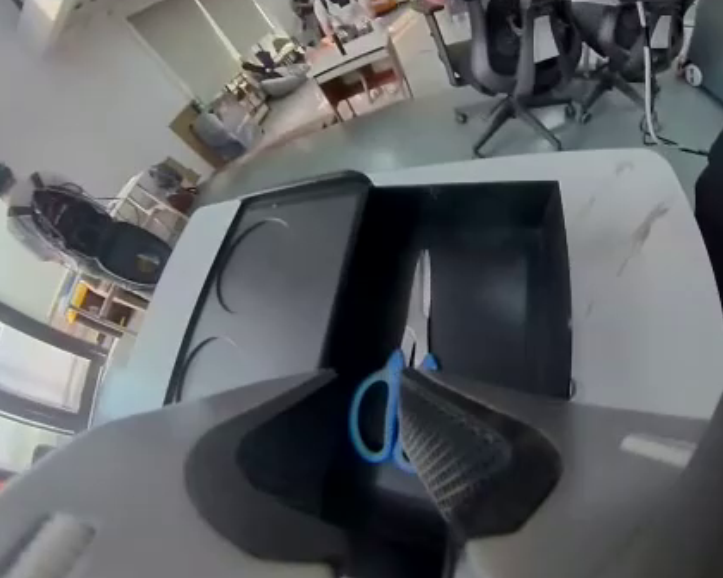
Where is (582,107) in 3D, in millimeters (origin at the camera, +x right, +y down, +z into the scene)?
(1102, -861, 841)

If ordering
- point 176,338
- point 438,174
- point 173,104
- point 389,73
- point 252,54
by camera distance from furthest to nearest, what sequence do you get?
point 252,54 > point 173,104 > point 389,73 > point 176,338 > point 438,174

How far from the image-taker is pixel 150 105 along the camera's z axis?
83.46 inches

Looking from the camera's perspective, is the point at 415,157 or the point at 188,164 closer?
the point at 415,157

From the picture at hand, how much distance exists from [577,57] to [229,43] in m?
4.997

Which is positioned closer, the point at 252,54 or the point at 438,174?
the point at 438,174

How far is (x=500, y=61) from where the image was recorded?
0.610 meters

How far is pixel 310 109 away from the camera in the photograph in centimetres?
269.2

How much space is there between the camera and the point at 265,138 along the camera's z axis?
9.474 feet

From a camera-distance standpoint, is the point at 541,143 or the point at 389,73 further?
the point at 389,73

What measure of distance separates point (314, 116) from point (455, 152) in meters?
2.025

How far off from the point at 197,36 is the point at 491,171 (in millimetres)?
4885

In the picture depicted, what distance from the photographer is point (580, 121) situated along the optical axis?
2.843 feet

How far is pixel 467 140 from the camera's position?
1.228 meters

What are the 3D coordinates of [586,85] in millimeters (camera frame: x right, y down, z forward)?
(1236, -1070, 863)

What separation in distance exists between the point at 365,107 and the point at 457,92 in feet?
2.696

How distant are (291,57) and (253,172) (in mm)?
3697

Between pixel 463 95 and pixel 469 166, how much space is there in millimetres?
1791

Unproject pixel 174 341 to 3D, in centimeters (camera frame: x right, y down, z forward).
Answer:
(-27.5, 8.5, 34.7)

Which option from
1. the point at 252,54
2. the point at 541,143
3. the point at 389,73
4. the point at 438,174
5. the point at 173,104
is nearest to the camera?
the point at 438,174

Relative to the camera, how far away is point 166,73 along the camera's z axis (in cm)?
216.1

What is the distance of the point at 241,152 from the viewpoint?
2.950 meters

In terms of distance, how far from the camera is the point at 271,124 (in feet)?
10.208
